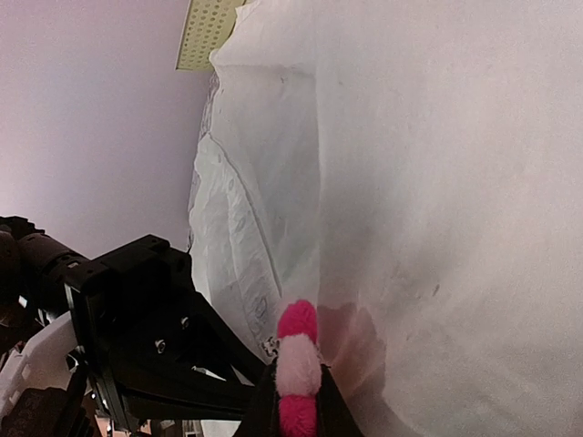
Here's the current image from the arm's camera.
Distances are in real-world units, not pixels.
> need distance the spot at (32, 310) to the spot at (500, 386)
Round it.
23 cm
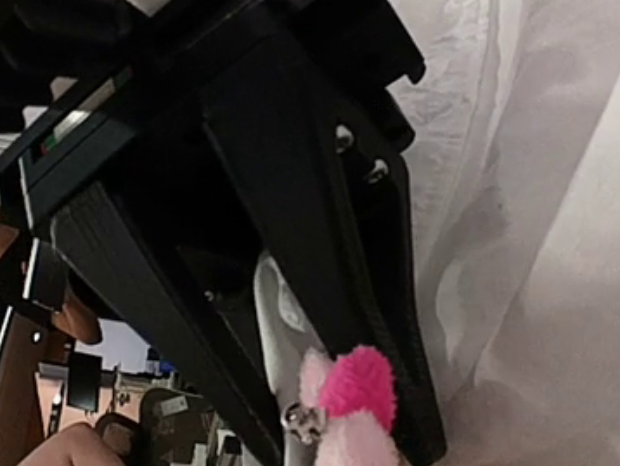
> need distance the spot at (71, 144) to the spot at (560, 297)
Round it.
13 cm
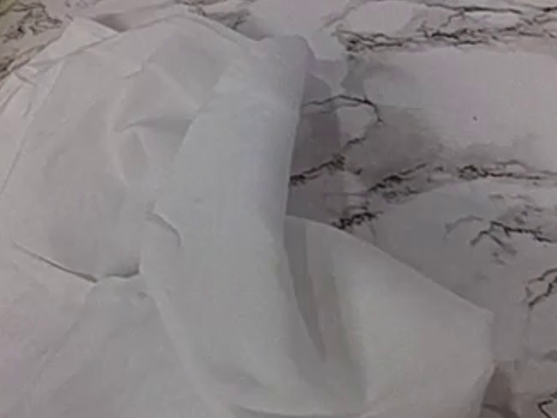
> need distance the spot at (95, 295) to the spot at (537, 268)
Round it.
18 cm
